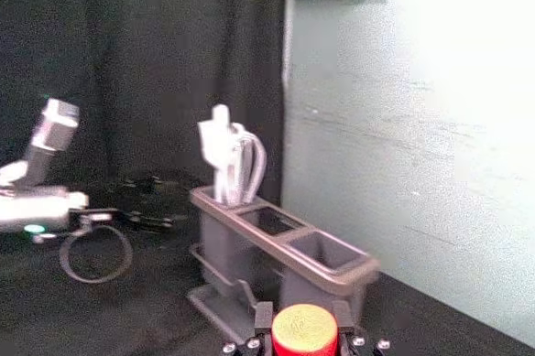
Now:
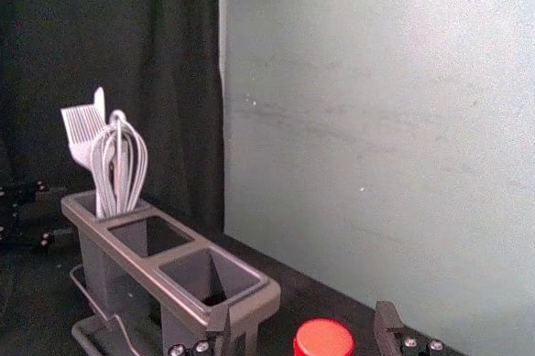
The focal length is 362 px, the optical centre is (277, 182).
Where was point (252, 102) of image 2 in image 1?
[312, 111]
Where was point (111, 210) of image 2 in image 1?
[232, 200]
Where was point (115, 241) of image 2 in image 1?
[247, 223]
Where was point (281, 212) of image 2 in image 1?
[336, 212]
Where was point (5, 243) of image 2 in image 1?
[139, 224]
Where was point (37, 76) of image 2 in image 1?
[132, 87]
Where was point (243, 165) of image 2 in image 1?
[301, 167]
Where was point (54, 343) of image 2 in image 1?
[176, 305]
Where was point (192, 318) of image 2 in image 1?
[322, 278]
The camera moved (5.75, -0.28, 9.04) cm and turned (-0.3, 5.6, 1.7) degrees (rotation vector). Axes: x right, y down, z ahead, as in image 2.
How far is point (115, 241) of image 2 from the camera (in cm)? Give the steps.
Match in image 1: (247, 223)
Lens distortion: small
Without the rotation = (247, 223) rotated by (0.3, -5.6, -1.7) degrees = (212, 223)
Parallax in x = 212 - 115 = 97 px
Pixels from centre = 212 - 277 = -65 px
Depth = (focal length × move right - pixels from centre × move ahead) / parallax = (362 × 5.75 - (-65) × 9.04) / 97 = (2081.5 - (-587.6)) / 97 = 2669.1 / 97 = 27.5 cm
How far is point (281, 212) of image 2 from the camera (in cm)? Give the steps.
Match in image 1: (336, 212)
Lens distortion: small
Without the rotation = (336, 212) rotated by (0.3, -5.6, -1.7) degrees = (301, 209)
Parallax in x = 301 - 281 = 20 px
Pixels from centre = 301 - 277 = 24 px
Depth = (focal length × move right - pixels from centre × move ahead) / parallax = (362 × 5.75 - 24 × 9.04) / 20 = (2081.5 - 216.96) / 20 = 1864.54 / 20 = 93.2 cm
